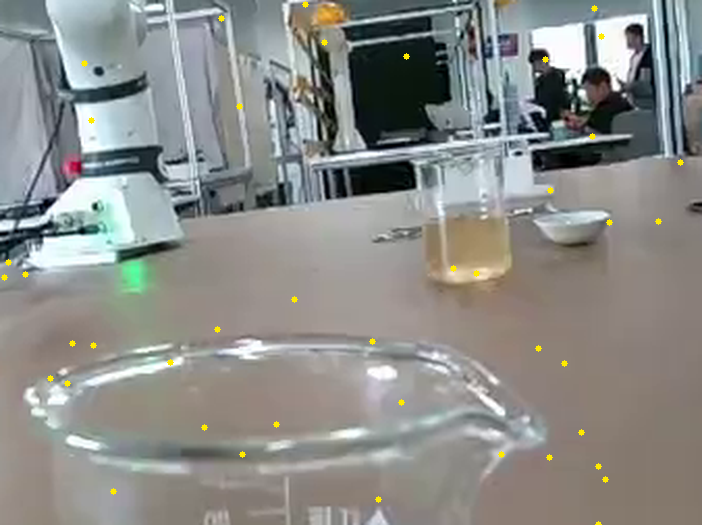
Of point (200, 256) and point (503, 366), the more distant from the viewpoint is point (200, 256).
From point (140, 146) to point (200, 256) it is 21.3 cm.
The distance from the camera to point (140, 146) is 114.5 cm.
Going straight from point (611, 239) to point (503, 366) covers 39.6 cm.
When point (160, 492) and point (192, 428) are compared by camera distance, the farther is point (192, 428).
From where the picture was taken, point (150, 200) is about 115.6 cm away.
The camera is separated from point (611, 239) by 75.5 cm.
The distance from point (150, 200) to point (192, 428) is 104.4 cm.
